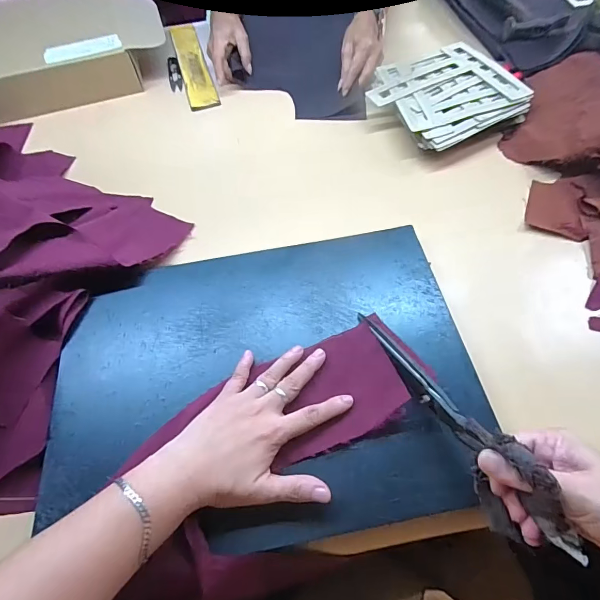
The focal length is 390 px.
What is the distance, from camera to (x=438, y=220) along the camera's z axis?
18.86 inches

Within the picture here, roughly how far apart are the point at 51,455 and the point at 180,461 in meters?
0.146

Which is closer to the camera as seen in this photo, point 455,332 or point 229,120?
point 455,332

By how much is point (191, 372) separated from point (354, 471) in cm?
18.0

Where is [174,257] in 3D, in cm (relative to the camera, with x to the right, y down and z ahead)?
(-15.1, -5.1, 47.1)

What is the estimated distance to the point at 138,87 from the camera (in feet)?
2.115

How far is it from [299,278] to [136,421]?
0.710 ft

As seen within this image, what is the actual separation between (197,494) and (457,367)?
10.05 inches

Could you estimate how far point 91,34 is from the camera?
0.602 meters

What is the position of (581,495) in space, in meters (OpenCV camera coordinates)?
(0.174, 0.121, 0.241)

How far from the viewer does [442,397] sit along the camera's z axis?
32.9 cm

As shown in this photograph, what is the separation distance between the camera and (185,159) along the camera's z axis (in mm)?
583

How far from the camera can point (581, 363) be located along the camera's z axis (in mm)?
387

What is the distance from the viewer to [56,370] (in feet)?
1.287

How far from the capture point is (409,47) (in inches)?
28.80

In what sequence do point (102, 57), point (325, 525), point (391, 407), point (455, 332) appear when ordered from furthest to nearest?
point (102, 57), point (455, 332), point (391, 407), point (325, 525)

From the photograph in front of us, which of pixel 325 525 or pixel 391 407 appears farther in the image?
pixel 391 407

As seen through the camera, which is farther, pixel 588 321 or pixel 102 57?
pixel 102 57

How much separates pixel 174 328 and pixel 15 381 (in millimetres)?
160

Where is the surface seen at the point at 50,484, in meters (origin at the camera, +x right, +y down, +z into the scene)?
(-0.217, 0.160, 0.340)

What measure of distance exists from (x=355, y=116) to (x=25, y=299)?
0.507 m

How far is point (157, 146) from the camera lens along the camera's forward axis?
59.6cm

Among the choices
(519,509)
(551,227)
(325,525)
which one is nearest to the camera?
(519,509)
